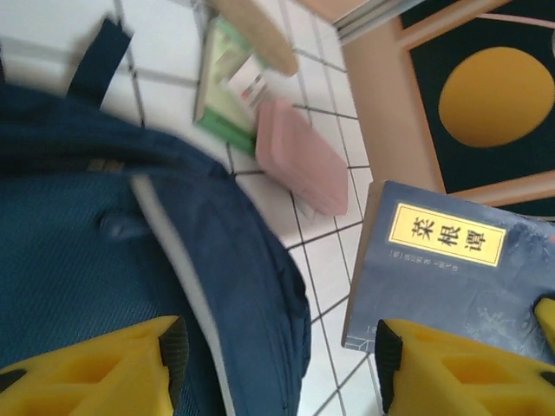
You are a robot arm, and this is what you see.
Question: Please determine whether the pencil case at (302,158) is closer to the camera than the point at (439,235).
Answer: no

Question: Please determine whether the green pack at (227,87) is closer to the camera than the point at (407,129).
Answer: yes

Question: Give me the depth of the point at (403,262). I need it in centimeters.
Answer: around 26.0 cm

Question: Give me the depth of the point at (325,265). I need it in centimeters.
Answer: around 49.4 cm

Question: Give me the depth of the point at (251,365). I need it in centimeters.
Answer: around 22.0 cm

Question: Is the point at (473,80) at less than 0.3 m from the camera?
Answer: no

